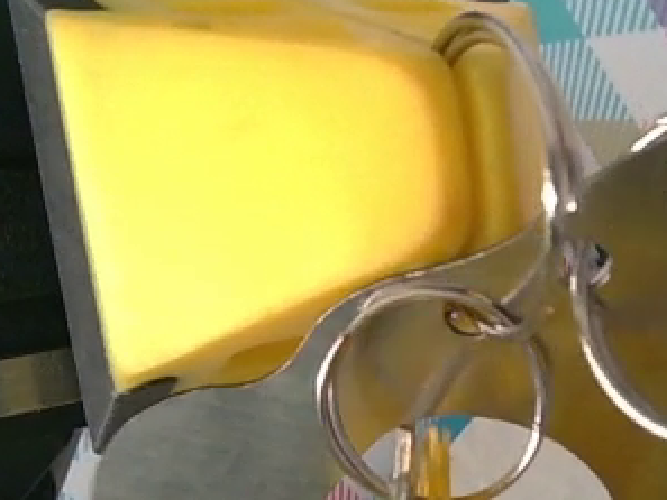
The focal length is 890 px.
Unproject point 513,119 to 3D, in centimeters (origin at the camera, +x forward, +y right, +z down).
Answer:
(6.6, 1.4, -1.0)

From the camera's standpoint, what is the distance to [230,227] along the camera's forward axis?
0.241 ft

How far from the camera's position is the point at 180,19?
0.248 feet

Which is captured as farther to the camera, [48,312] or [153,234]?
[48,312]

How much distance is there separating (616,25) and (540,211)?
2.216 ft

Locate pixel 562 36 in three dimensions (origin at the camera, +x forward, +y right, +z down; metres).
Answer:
(0.755, 0.196, -0.181)

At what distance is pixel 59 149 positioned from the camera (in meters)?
0.087

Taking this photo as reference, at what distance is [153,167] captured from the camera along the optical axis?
76 millimetres

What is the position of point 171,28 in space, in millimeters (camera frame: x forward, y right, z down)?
(74, -13, -18)

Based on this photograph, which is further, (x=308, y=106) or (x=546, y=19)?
(x=546, y=19)

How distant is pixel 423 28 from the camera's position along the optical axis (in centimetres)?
7.6

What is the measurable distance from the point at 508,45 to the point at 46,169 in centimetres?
5.8

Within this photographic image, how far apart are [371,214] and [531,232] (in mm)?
13

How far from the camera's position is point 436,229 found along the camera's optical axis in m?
0.066

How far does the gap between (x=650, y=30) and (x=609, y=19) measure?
39mm

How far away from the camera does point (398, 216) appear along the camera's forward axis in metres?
0.067

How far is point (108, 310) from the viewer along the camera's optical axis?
0.080m

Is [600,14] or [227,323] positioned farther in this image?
[600,14]

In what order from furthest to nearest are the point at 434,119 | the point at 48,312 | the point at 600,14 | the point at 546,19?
the point at 546,19 → the point at 600,14 → the point at 48,312 → the point at 434,119

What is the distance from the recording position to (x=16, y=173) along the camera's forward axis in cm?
12.9

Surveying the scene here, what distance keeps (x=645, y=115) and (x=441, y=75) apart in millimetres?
735

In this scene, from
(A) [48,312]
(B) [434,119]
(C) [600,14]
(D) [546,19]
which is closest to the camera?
(B) [434,119]
